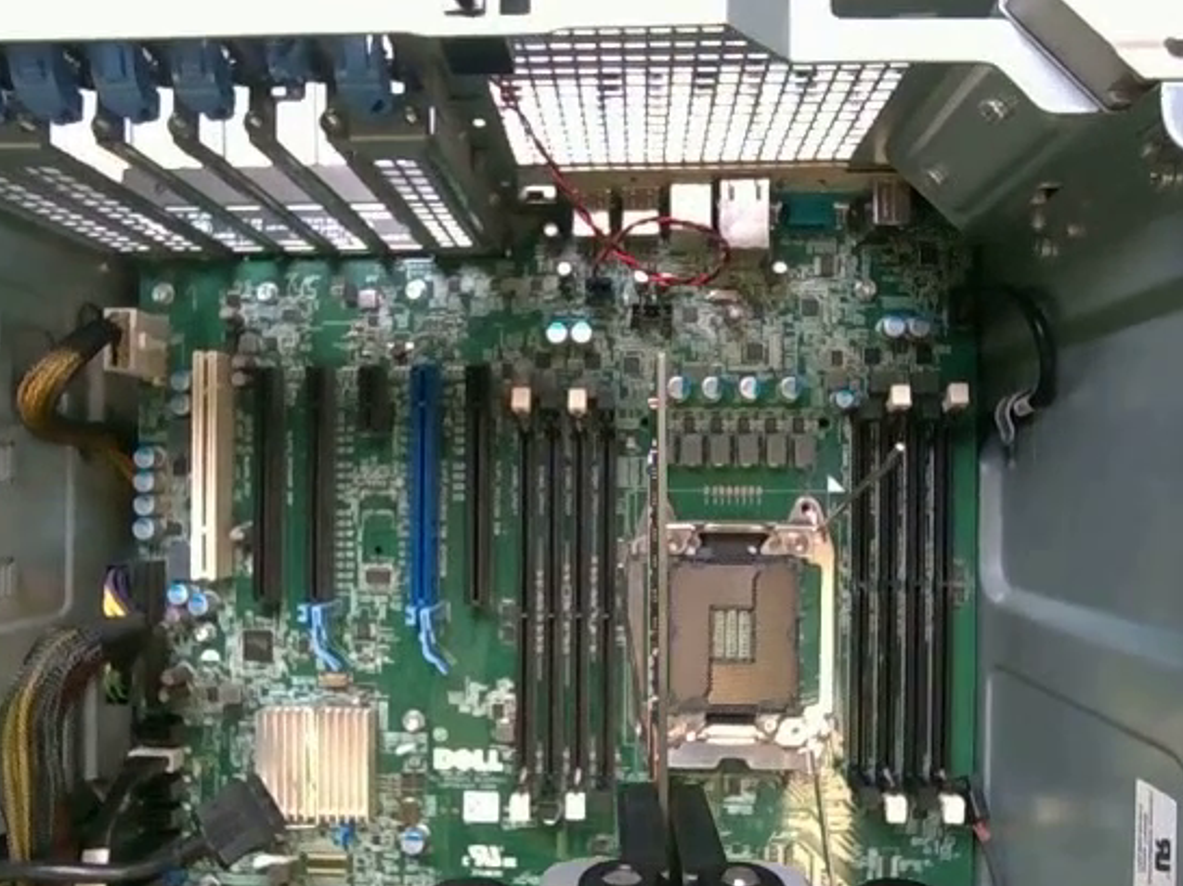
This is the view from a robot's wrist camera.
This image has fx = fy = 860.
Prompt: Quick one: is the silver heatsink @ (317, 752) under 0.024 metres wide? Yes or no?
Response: no

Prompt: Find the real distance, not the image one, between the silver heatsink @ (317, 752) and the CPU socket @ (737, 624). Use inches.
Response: around 6.5 inches

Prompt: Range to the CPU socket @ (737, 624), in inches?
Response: around 12.7 inches

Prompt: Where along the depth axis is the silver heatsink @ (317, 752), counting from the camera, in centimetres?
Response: around 32.1 centimetres

